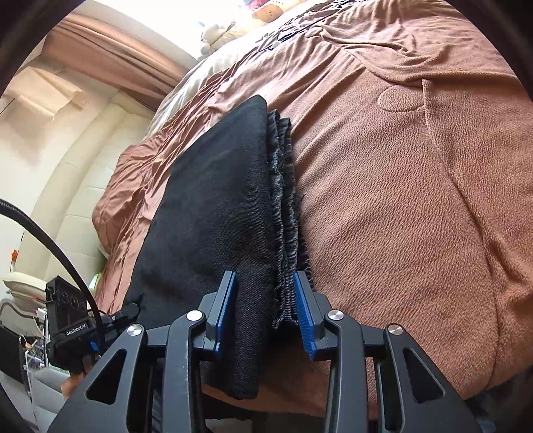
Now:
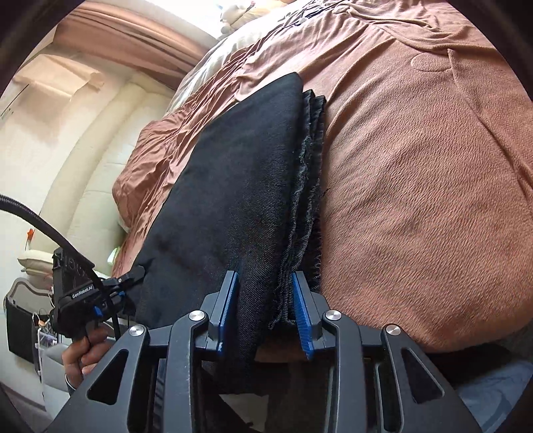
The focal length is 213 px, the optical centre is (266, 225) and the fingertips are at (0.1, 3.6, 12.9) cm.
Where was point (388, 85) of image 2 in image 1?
[348, 132]
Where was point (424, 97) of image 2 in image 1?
[387, 148]
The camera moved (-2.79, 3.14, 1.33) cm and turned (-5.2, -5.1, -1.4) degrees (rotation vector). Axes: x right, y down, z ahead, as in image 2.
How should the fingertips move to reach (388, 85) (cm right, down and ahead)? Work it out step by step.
In image 1: (348, 132)
Lens distortion: too large to triangulate
Depth ≈ 15.5 cm
Right of the camera ≈ 12.6 cm
Down from the camera ≈ -14.5 cm
From the fingertips = (right, down, depth) - fingertips = (12.6, -14.5, 15.5) - (0.1, 3.6, 12.9) = (12.5, -18.1, 2.6) cm
Between the fingers? no
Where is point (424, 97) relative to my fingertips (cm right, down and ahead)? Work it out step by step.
In image 1: (387, 148)
Lens distortion: too large to triangulate
Depth ≈ 12.3 cm
Right of the camera ≈ 14.3 cm
Down from the camera ≈ -11.5 cm
From the fingertips = (right, down, depth) - fingertips = (14.3, -11.5, 12.3) - (0.1, 3.6, 12.9) = (14.2, -15.1, -0.6) cm
Between the fingers? no
